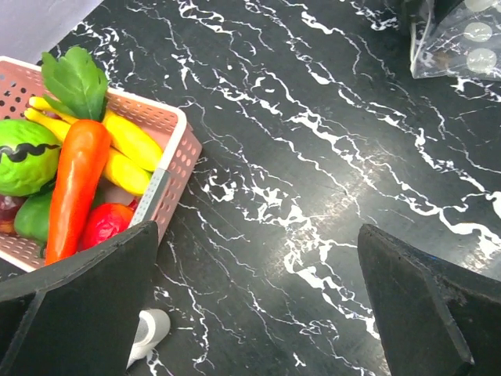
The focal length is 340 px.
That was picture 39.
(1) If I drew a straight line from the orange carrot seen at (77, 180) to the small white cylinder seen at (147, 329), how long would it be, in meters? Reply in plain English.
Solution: The real-world distance between the orange carrot seen at (77, 180) and the small white cylinder seen at (147, 329) is approximately 0.165 meters.
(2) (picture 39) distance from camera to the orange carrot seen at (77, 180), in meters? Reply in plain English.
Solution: The orange carrot seen at (77, 180) has a depth from the camera of 0.347 meters.
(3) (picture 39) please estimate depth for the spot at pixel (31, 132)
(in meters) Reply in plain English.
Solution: The range from the camera to the spot at pixel (31, 132) is 0.344 meters.
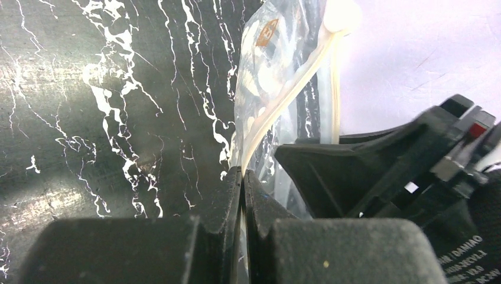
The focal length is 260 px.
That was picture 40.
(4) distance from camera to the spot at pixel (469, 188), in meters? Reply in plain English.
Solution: In camera coordinates, the spot at pixel (469, 188) has a depth of 0.111 meters.
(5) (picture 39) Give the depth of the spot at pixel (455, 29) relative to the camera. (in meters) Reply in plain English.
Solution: The estimated depth of the spot at pixel (455, 29) from the camera is 0.395 meters.
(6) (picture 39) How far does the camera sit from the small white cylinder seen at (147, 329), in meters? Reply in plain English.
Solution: Looking through the camera, the small white cylinder seen at (147, 329) is about 0.331 meters away.
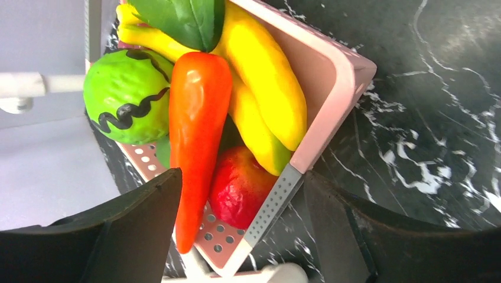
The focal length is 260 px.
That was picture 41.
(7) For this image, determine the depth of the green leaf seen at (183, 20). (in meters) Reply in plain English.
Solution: The range from the camera to the green leaf seen at (183, 20) is 0.162 meters.
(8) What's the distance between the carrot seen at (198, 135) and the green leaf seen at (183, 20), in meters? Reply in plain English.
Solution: The actual distance between the carrot seen at (198, 135) and the green leaf seen at (183, 20) is close to 0.075 meters.
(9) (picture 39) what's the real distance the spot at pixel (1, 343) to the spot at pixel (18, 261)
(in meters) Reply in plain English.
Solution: The vector from the spot at pixel (1, 343) to the spot at pixel (18, 261) has a length of 0.344 meters.
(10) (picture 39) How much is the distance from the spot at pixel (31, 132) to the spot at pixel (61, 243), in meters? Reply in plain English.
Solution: The actual distance between the spot at pixel (31, 132) and the spot at pixel (61, 243) is close to 0.116 meters.
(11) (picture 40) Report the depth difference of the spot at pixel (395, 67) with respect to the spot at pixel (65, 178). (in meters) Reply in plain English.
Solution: From the camera, the spot at pixel (395, 67) is more distant than the spot at pixel (65, 178) by 0.344 meters.
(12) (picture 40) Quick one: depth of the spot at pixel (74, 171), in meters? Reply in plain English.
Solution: The distance between the camera and the spot at pixel (74, 171) comes out to 0.242 meters.
